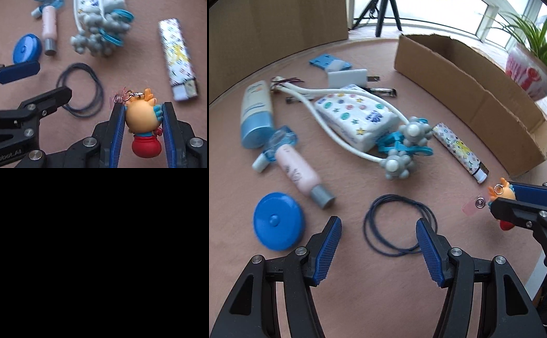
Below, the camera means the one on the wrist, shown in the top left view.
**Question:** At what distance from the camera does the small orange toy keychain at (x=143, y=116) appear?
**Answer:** 4.6 inches

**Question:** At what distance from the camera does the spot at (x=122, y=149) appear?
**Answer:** 6.1 inches

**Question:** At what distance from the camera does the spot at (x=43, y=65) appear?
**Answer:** 8.6 inches

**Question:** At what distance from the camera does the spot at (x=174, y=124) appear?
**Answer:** 3.6 inches

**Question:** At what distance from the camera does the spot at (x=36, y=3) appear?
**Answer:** 10.4 inches

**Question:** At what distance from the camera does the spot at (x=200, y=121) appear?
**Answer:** 5.2 inches

